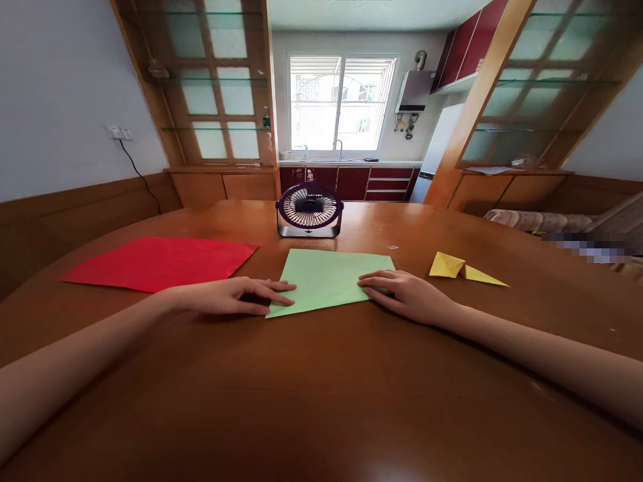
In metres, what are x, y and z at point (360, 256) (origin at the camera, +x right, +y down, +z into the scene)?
(0.080, 0.044, 0.459)

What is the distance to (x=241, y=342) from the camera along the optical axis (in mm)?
250

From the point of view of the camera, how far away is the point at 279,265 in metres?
0.417

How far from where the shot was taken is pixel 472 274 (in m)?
0.413

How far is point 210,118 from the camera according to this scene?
1612 mm

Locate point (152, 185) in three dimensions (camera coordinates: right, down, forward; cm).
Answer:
(-118.3, -51.8, 139.7)

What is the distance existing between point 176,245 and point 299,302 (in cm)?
35.8

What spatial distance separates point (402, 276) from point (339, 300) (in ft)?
0.342

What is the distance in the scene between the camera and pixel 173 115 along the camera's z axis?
1.556 meters

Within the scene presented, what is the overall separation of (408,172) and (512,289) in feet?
11.096

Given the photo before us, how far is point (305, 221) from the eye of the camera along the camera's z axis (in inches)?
20.93

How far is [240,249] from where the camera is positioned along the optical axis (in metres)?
0.465

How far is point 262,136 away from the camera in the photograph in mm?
1667

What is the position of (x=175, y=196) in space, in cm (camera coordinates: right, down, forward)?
(-124.4, -49.9, 171.2)

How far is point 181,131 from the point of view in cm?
162.3

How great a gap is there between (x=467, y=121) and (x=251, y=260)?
213.5cm

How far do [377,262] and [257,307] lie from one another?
263mm
